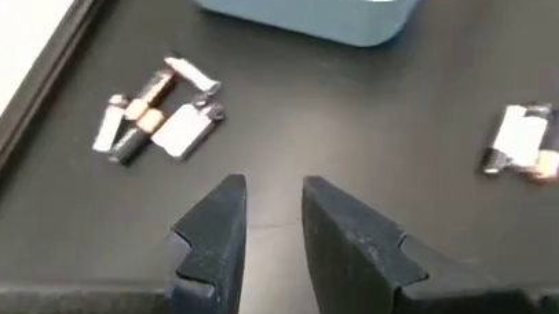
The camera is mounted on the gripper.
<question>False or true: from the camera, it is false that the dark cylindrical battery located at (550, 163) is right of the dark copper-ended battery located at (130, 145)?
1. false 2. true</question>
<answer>1</answer>
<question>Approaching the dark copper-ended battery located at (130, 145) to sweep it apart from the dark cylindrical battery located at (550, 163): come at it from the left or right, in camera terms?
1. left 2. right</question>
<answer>2</answer>
